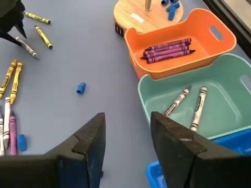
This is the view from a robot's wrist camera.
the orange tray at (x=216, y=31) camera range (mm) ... 294
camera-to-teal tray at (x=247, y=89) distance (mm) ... 249
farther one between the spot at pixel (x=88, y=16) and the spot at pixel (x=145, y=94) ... spot at pixel (x=88, y=16)
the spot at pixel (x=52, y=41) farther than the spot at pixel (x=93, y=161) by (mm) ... 288
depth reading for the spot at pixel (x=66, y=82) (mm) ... 306
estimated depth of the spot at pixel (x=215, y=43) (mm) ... 299
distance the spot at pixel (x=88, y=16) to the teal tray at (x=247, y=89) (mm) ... 346
